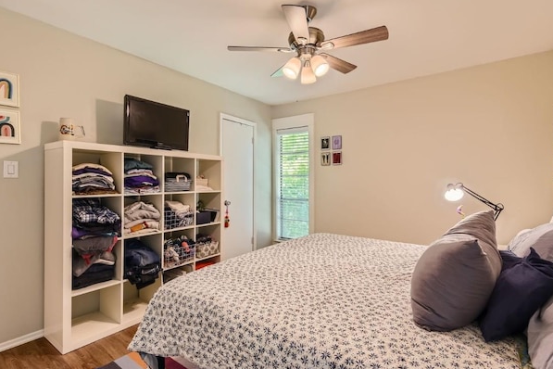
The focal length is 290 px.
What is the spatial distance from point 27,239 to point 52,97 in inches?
44.7

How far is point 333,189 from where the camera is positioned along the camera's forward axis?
409 centimetres

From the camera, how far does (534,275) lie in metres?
1.08

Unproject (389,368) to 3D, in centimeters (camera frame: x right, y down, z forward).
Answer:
(37, 61, 97)

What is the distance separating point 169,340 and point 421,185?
9.95 ft

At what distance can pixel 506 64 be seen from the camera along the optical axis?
290 cm

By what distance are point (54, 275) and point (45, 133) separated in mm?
1111

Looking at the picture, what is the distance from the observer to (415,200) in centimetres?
345

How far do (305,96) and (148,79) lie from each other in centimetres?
211

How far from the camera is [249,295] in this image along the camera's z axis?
1.50 meters

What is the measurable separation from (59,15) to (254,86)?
2.07 metres

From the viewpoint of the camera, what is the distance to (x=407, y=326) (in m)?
1.19

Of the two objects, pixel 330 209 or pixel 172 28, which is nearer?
pixel 172 28

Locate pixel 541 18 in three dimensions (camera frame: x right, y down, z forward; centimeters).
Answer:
(198, -125, 216)

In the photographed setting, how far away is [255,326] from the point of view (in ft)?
4.14

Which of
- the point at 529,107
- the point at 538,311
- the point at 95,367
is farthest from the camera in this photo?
the point at 529,107

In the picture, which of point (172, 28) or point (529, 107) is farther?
point (529, 107)

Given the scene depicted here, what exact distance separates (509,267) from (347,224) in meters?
2.66

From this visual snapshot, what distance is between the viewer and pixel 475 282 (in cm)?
111

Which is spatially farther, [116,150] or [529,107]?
[529,107]

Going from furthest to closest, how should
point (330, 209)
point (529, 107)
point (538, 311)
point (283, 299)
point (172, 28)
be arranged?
point (330, 209)
point (529, 107)
point (172, 28)
point (283, 299)
point (538, 311)

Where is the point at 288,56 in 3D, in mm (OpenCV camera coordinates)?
(118, -1245, 2817)

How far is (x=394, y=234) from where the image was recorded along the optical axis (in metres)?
3.59
